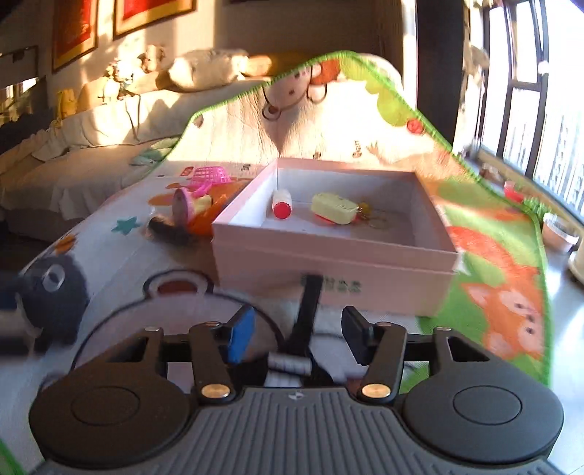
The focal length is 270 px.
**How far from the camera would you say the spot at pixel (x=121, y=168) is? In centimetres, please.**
~85.7 centimeters.

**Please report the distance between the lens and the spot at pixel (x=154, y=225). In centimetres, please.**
~30.7 centimeters.

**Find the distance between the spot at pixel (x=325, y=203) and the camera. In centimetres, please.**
~33.0 centimeters.

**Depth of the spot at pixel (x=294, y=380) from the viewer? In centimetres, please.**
~16.8 centimeters.

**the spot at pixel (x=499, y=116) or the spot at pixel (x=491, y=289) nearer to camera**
The spot at pixel (x=491, y=289).

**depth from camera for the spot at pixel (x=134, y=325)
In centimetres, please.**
~20.1 centimeters.

